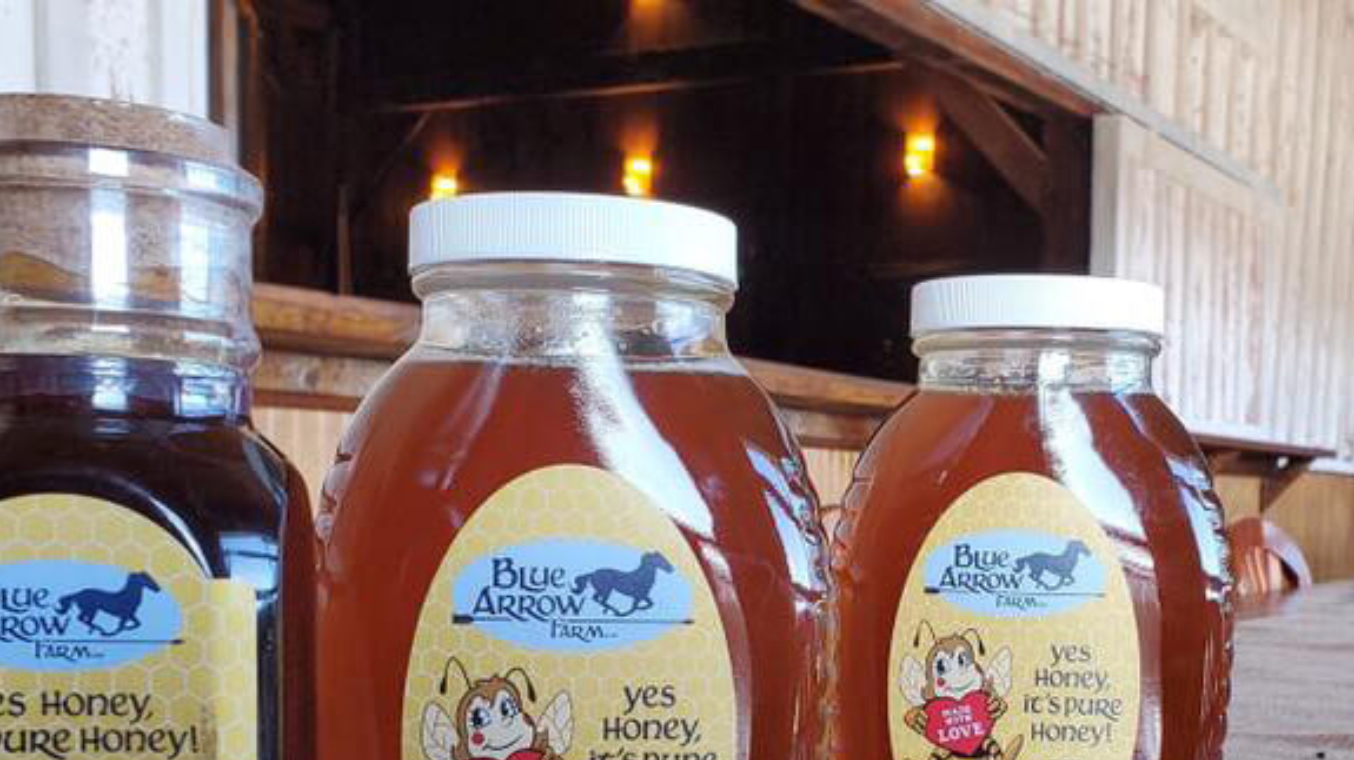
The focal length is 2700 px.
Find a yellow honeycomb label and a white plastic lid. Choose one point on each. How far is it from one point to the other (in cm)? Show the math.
Yellow honeycomb label: at (568, 744), depth ≈ 54.1 cm
White plastic lid: at (573, 231), depth ≈ 54.5 cm
Offset across the image ≈ 10.3 cm
Depth offset = 54.5 - 54.1 = 0.4 cm
Distance = √(offset across the image² + depth offset²) = √(10.3² + 0.4²) = 10.3 cm
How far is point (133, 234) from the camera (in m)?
0.473
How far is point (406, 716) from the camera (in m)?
0.542
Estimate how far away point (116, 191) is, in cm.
47.1
